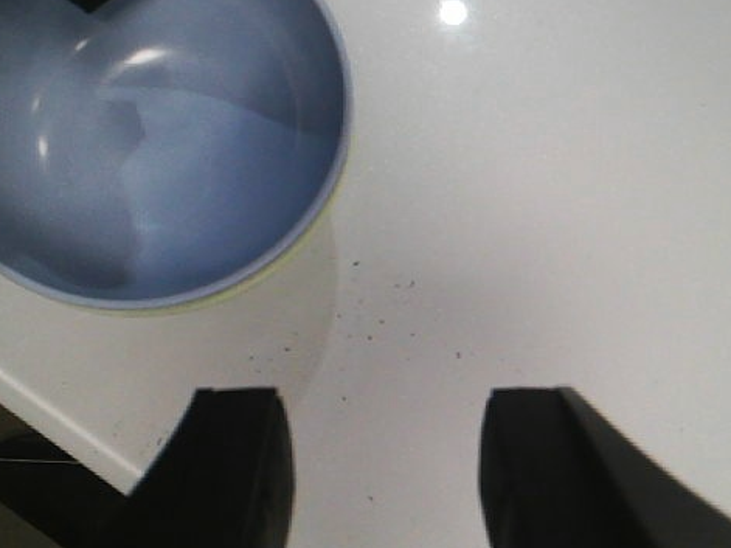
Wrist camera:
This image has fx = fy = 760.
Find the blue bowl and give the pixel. (x=132, y=104)
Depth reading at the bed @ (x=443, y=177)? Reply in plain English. I don't see any bed in this image.
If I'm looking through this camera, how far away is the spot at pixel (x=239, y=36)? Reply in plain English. Depth: 28.7 cm.
